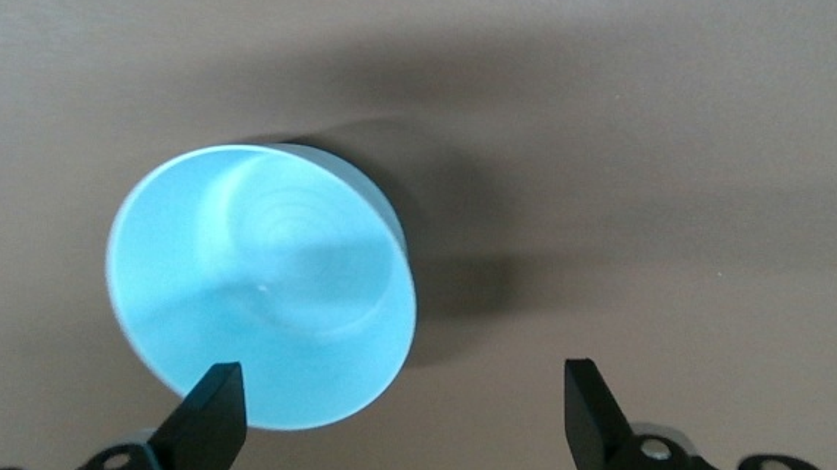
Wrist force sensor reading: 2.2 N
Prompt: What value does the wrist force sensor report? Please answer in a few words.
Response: 2.2 N

Prompt: what sideways move puts the gripper in line with the blue bowl at [261, 283]?
Response: 2.9 inches left

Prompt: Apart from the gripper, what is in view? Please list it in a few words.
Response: A light blue cup or bowl; a plain greyish-brown surface.

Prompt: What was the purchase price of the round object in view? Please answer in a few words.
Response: The photo cannot show its price.

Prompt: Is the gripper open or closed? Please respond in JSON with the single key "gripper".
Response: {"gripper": "open"}

